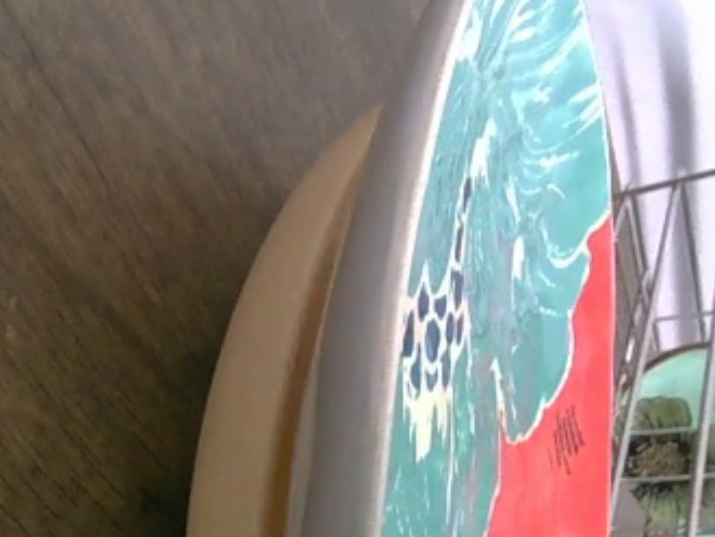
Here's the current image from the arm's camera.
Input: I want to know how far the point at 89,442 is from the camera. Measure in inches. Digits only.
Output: 6.1
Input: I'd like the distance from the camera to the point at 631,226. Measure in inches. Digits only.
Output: 22.0
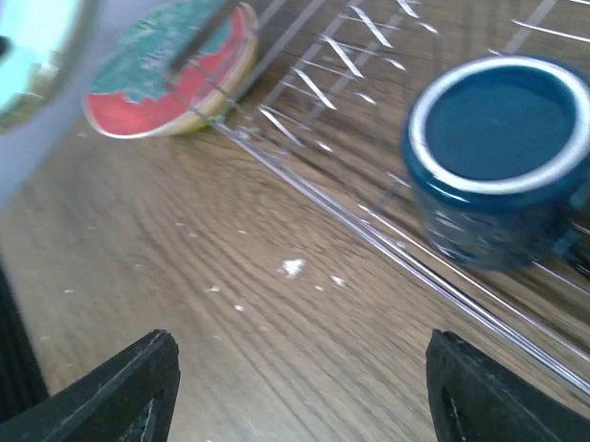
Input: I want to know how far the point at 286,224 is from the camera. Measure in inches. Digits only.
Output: 13.0
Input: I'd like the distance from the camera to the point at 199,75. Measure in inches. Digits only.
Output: 16.5
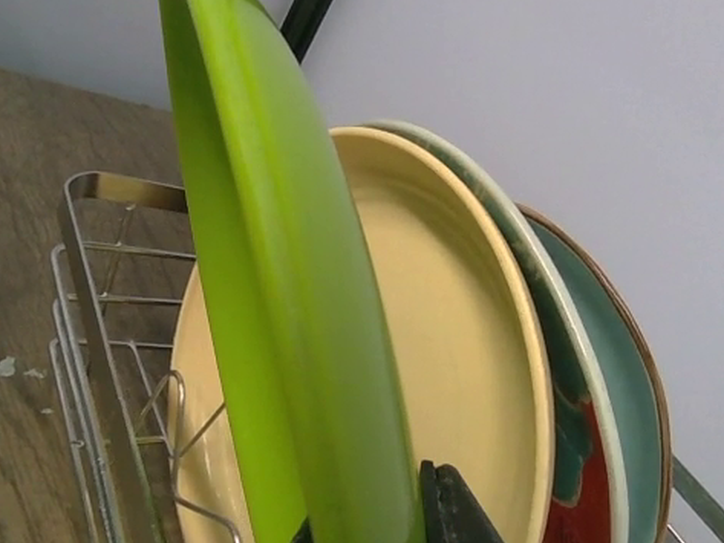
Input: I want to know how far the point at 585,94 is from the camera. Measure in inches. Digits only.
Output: 18.8
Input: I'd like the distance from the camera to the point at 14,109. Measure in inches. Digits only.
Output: 19.3
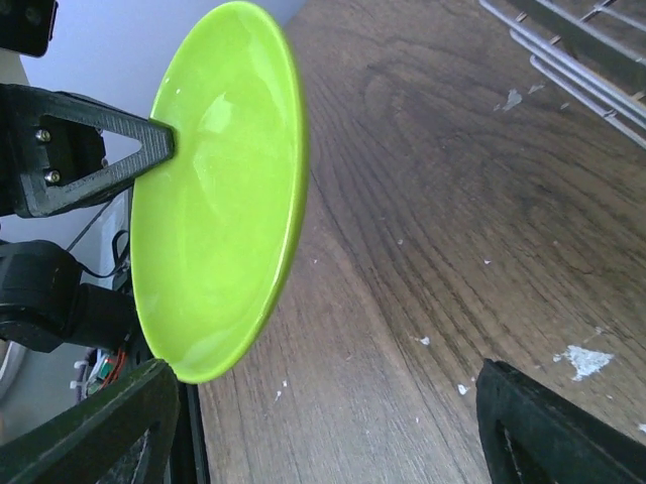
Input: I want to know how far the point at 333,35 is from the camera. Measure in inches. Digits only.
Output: 16.5
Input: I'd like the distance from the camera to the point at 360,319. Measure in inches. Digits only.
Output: 10.3
